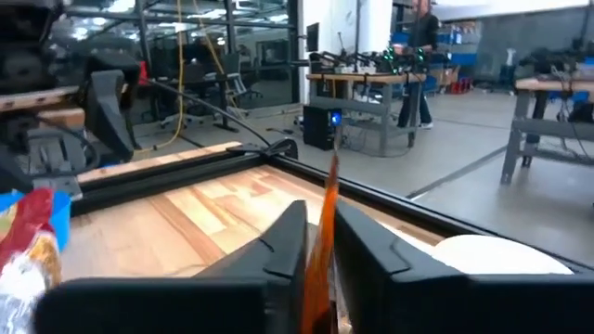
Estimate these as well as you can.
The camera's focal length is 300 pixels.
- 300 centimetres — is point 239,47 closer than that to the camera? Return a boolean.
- false
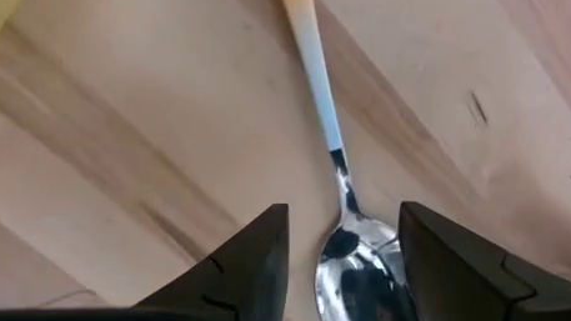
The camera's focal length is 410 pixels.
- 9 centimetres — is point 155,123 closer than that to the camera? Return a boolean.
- false
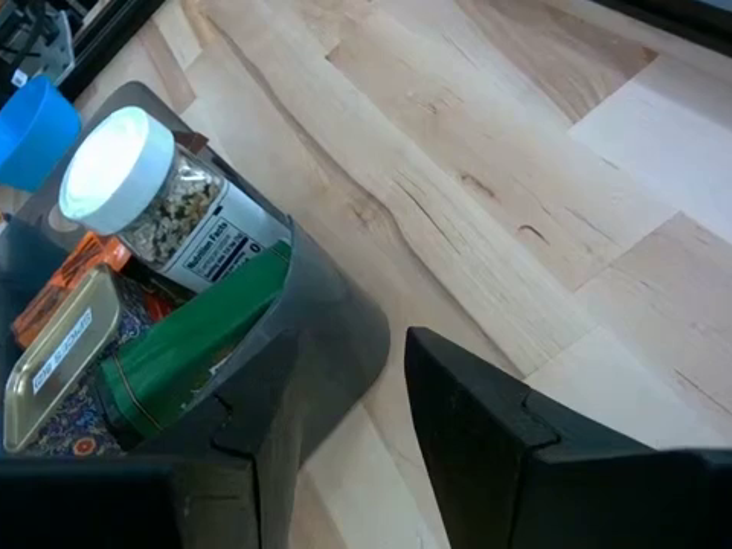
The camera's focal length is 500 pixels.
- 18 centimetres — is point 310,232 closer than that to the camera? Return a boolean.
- false
